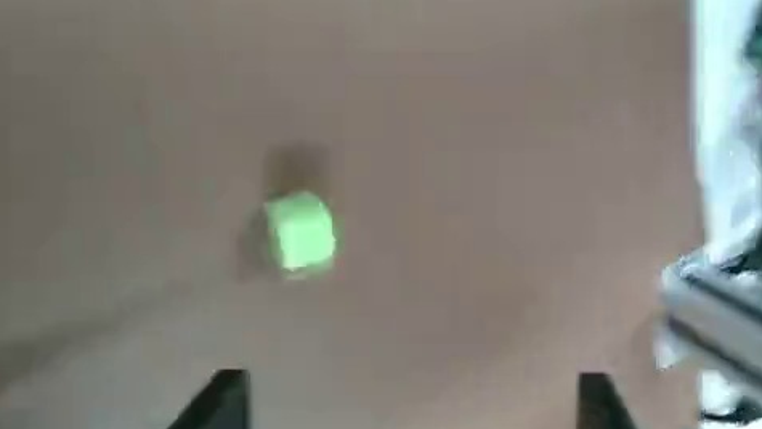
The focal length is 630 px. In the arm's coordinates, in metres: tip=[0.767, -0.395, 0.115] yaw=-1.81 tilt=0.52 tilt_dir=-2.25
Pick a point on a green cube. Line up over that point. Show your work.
Green cube: at (300, 233)
Going straight down, the gripper lands at: (312, 240)
Offset right in the picture ≈ -0.004 m
Offset up in the picture ≈ 0.003 m
Picture right, in the arm's axes = (cos(yaw), sin(yaw)) = (cos(-1.81), sin(-1.81)) = (-0.237, -0.972)
Picture up, in the arm's axes = (-sin(yaw), cos(yaw)) = (0.972, -0.237)
Move = offset right × picture right + offset up × picture up = -0.004 × (-0.237, -0.972) + 0.003 × (0.972, -0.237) = (0.004, 0.003) m
New position = tip + move = (0.767, -0.395) + (0.004, 0.003) = (0.771, -0.392) m
Distance to move = √(0.004² + 0.003²) = 0.005 m
Already lined up (within 0.02 m)? 0.005 < 0.02, so yes
